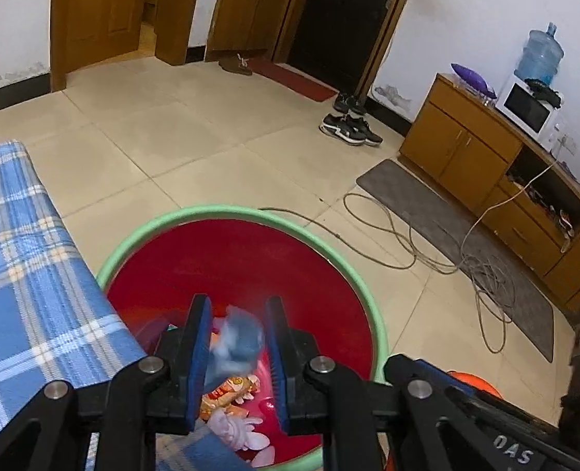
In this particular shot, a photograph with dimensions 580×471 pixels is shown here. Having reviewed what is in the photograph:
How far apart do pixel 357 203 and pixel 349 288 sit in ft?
3.609

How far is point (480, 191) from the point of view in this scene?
1491 mm

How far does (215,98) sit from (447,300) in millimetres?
1550

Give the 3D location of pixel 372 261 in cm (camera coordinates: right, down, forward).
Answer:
(30.1, 9.4, 113.4)

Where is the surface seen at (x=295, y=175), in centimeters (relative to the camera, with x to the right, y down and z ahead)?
(2.6, -25.7, 134.8)

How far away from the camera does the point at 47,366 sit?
137mm

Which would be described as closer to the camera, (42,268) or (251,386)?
(42,268)

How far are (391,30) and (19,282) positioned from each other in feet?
8.055

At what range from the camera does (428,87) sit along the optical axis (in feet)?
6.320

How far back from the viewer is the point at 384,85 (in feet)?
6.952

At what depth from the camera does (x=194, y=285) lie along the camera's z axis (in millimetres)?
346

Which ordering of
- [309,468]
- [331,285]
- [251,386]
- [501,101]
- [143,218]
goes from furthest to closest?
[501,101], [143,218], [251,386], [331,285], [309,468]

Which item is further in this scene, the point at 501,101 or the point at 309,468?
the point at 501,101

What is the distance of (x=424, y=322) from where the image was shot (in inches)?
40.17

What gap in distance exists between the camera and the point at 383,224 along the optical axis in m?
1.315

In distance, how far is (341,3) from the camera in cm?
204.5

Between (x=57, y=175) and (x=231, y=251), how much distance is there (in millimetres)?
999

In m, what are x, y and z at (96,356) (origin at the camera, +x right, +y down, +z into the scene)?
(-0.114, 0.076, 0.156)

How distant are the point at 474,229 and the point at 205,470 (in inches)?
69.45

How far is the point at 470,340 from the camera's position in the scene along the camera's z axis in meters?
1.033

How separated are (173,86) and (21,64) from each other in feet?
2.983

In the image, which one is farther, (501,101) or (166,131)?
(501,101)

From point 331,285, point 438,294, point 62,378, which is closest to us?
point 62,378
